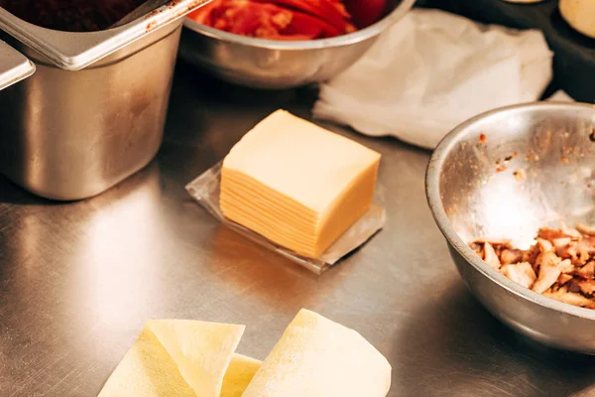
Prompt: Is it the case that the white cloth napkin @ (436, 76) is closer to the camera than the yellow cheese slice @ (297, 184)?
A) Yes
B) No
Response: B

Prompt: From where this photo was taken, how far away is the point at (131, 283)?
A) 437 millimetres
B) 916 millimetres
Response: B

Prompt: Quick one: depth of the point at (427, 321)?
A) 1516 millimetres
B) 2498 millimetres
C) 4117 millimetres
D) 920 millimetres
Response: D

Prompt: Estimate the distance from the camera to the point at (15, 311).
A) 297 millimetres
B) 616 millimetres
C) 427 millimetres
D) 887 millimetres
Response: D

Prompt: How far is it from the white cloth napkin @ (436, 76) over to the point at (15, 311)?
A) 441 millimetres
B) 908 millimetres
Response: A

Prompt: Let me know the depth of the point at (175, 173).
A) 1012 millimetres
B) 479 millimetres
Response: A

